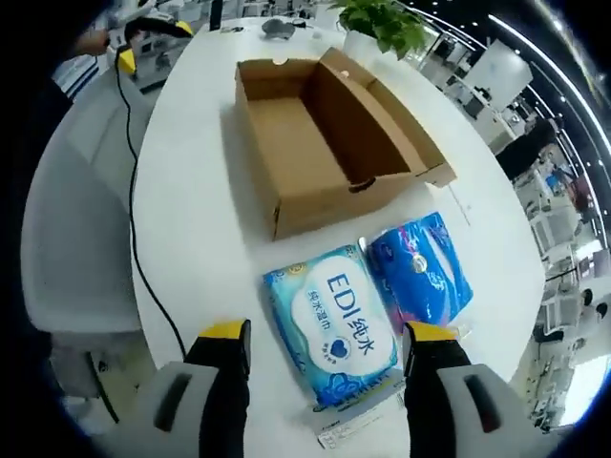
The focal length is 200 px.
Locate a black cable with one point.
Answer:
(131, 214)

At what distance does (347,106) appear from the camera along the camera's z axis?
256mm

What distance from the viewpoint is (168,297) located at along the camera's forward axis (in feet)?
0.55

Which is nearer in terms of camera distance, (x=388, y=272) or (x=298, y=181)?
(x=388, y=272)

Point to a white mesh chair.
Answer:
(67, 219)

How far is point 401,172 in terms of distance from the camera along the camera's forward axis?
0.700 feet

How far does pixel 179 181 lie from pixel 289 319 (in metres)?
0.23

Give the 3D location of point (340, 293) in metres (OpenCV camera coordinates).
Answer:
(0.016, 0.051, 0.163)

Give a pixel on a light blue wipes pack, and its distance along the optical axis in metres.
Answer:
[329,324], 0.152 metres

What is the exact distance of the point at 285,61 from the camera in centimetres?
25.3

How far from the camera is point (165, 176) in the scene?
0.21m

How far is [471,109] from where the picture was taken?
2.77m

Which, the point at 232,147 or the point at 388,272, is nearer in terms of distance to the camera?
the point at 388,272

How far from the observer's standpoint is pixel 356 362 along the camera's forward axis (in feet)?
0.47

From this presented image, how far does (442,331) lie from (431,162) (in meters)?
0.33

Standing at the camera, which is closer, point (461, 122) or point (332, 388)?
point (332, 388)

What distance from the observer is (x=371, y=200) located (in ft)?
0.75

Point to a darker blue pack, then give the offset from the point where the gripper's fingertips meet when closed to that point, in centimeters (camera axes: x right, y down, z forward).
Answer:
(420, 267), offset (9.6, -1.8, 6.9)

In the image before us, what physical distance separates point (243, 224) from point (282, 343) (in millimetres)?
140

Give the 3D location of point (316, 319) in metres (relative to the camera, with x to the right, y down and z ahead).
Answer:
(-0.004, 0.069, 0.151)

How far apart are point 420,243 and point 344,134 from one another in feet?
0.63
